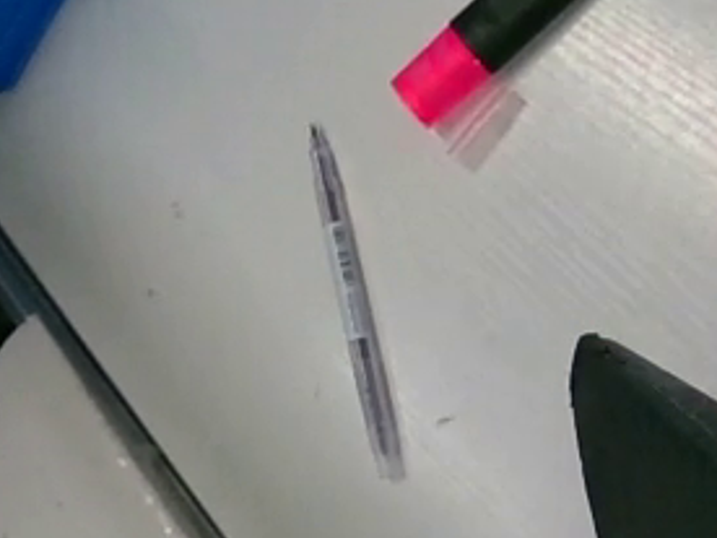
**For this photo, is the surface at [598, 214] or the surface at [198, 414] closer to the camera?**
the surface at [598, 214]

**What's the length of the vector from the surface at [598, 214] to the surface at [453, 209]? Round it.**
0.06 meters

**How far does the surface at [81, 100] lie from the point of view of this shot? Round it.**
0.51 meters

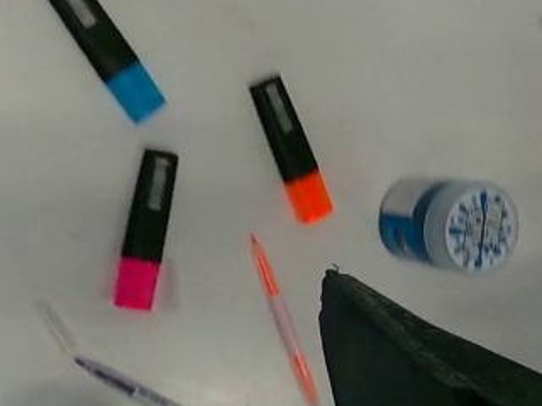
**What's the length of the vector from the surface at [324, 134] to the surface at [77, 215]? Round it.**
0.19 meters

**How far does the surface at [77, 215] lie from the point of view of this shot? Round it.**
0.41 meters

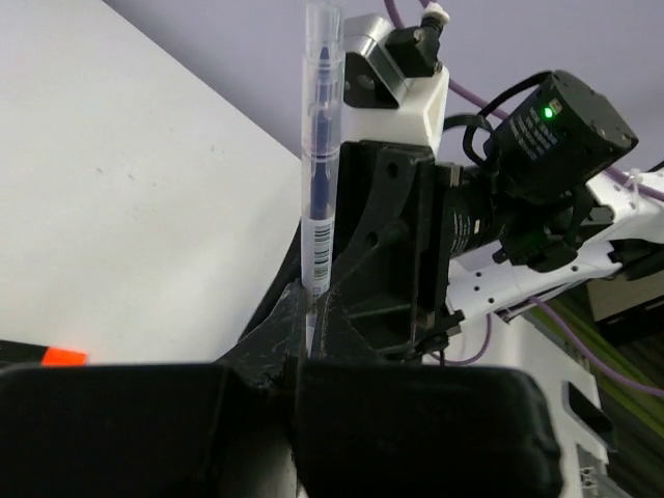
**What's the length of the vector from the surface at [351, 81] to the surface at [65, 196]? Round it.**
0.41 meters

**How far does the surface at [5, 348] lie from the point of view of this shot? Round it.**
0.35 meters

